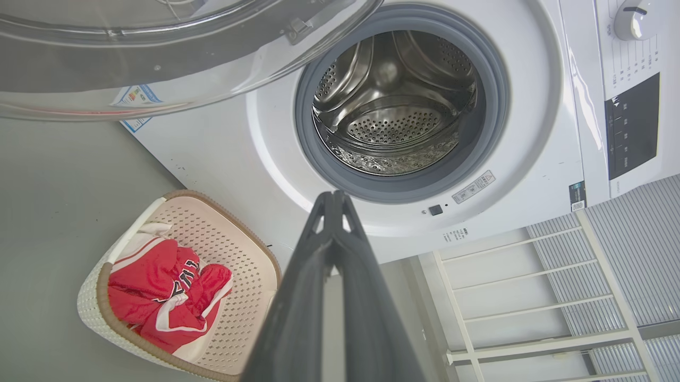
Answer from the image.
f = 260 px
Measured from the camera, the spot at (477, 230) is 51.3 cm away.
The camera is separated from the spot at (478, 258) by 178.0 cm.
The range from the camera to the spot at (53, 126) is 42.6 cm.
Between the spot at (348, 83) and the spot at (429, 194), the one lying at greater depth is the spot at (348, 83).
